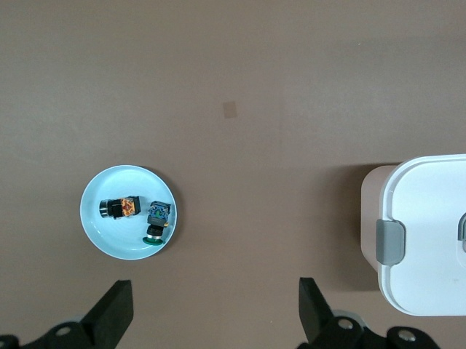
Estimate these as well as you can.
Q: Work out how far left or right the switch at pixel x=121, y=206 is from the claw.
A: 201 mm left.
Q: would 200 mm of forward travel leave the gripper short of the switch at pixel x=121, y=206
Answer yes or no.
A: Yes.
